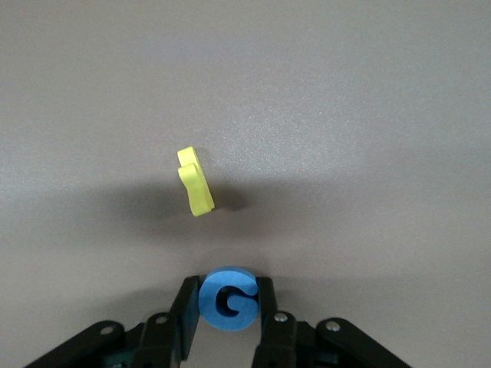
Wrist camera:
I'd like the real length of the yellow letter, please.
3.4 cm.

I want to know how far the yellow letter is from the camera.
13.7 cm.

